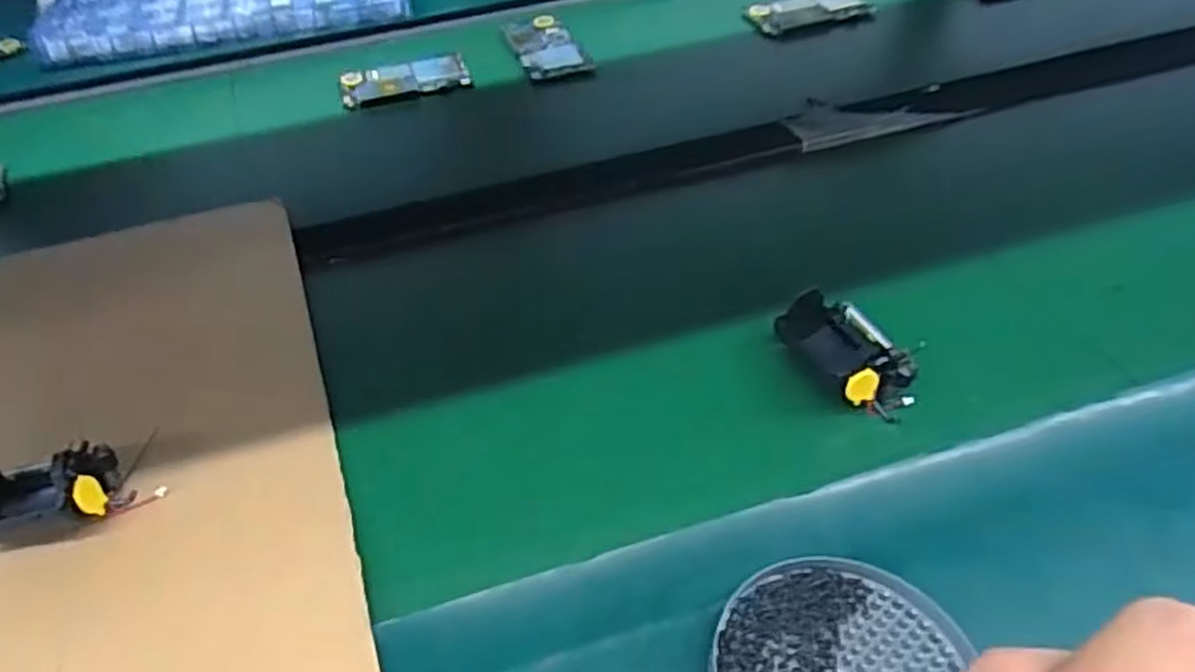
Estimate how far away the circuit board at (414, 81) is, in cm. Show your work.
Edge pixels: (340, 93), (468, 68)
True size ≈ 12.7 cm
Apparent size = √((468 − 340)² + (93 − 68)²) = 130 px
Focal length ≈ 780 px
Distance from the camera = focal length × true size / apparent size = 780 × 12.7 / 130 = 76.2 cm
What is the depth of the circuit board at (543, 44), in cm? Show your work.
Edge pixels: (504, 27), (594, 69)
True size ≈ 10.0 cm
Apparent size = √((594 − 504)² + (69 − 27)²) = 99 px
Distance from the camera = focal length × true size / apparent size = 780 × 10.0 / 99 = 78.8 cm
